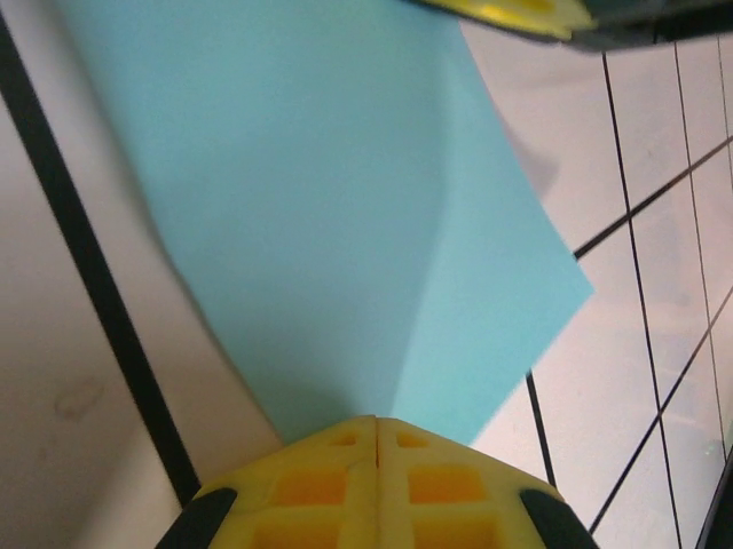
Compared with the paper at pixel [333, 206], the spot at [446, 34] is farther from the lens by 2.4 centimetres.
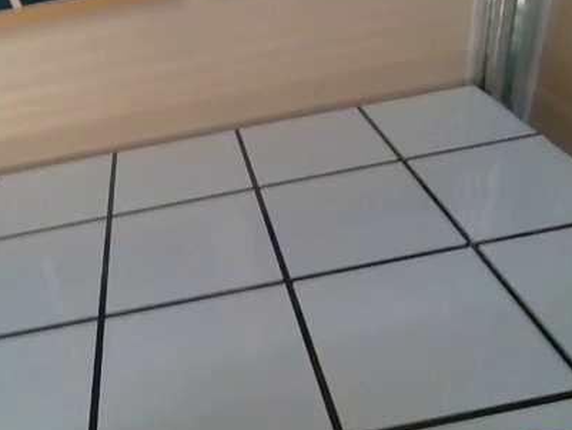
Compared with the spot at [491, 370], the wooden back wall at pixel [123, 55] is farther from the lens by 20.9 centimetres.
